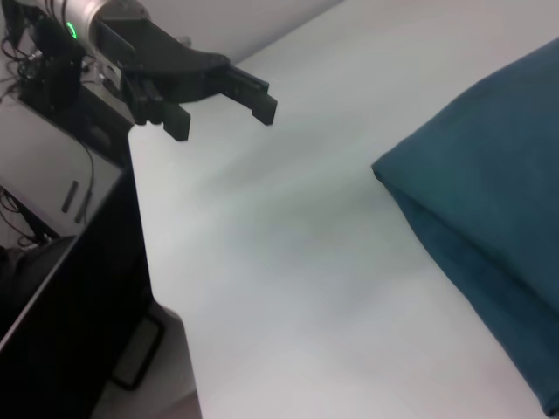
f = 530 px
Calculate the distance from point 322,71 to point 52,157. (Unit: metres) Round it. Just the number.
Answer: 1.35
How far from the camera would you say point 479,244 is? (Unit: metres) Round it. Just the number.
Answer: 0.39
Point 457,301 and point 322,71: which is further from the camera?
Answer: point 322,71
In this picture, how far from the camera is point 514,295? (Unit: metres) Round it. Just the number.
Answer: 0.35
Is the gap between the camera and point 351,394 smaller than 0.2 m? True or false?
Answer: False.
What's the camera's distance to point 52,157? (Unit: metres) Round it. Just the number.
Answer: 1.76
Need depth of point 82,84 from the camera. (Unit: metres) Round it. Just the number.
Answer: 1.74
